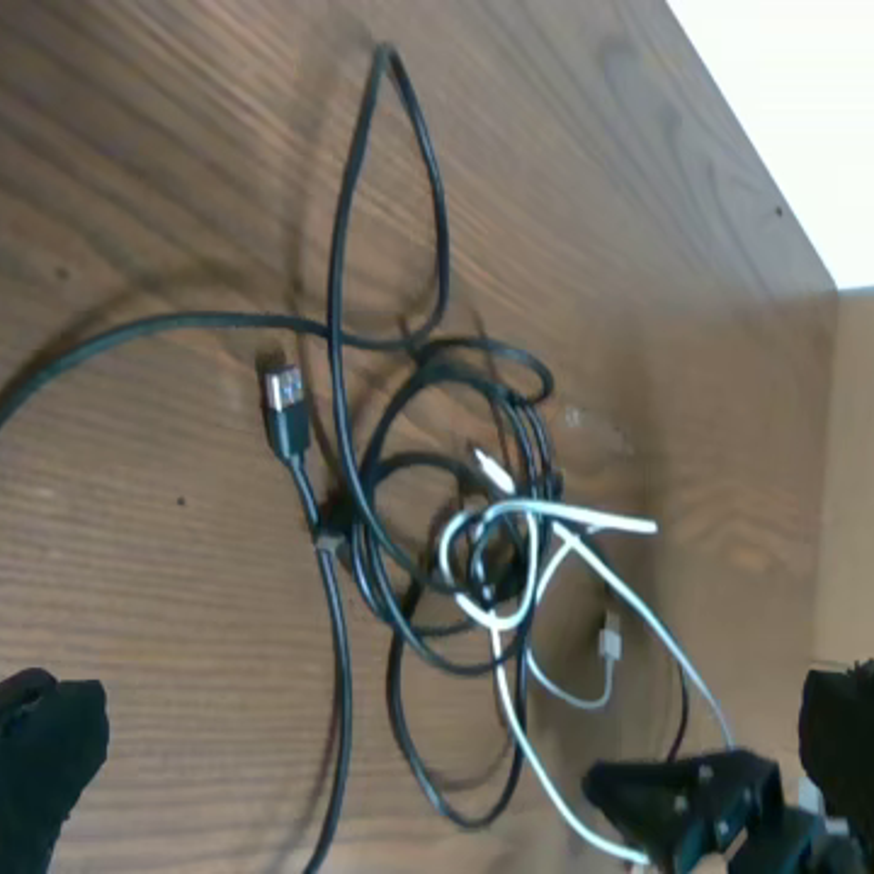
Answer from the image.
Q1. distance from fingertips to the plug at 280,377? I need it in metres.
A1. Approximately 0.191 m

